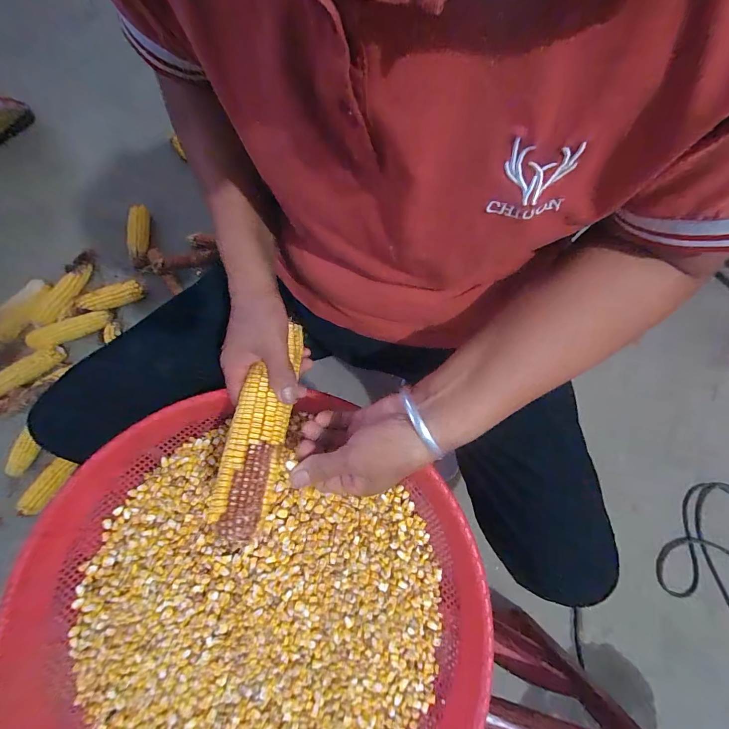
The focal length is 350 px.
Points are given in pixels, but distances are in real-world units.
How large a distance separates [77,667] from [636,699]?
3.182 feet

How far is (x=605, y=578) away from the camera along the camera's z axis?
400 mm

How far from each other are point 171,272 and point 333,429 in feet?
2.500

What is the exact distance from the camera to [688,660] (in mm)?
718

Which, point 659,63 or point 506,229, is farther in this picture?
point 506,229

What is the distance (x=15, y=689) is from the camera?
1.097 feet

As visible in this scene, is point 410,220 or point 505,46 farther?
point 410,220

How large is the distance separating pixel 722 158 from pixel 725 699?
1095 mm

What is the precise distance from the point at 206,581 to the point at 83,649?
0.148 metres

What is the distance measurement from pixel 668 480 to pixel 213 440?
3.149ft

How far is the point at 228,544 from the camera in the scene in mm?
383

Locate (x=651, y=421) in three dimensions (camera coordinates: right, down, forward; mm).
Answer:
(681, 136, 832)

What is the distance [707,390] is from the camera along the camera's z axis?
0.847 meters

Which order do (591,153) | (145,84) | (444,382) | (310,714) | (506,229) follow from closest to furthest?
(591,153), (506,229), (444,382), (310,714), (145,84)

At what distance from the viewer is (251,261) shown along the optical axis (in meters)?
0.326

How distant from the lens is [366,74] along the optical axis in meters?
0.143

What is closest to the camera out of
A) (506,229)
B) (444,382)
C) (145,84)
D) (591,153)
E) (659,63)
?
(659,63)

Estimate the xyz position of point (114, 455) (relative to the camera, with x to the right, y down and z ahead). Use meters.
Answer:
(-0.267, 0.097, 0.374)

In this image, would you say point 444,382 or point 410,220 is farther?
point 444,382

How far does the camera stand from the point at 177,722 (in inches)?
13.90

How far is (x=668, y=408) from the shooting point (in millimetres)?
830

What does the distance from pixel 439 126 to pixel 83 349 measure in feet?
3.195

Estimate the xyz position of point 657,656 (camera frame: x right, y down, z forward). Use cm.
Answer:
(59.9, 59.6, 71.6)
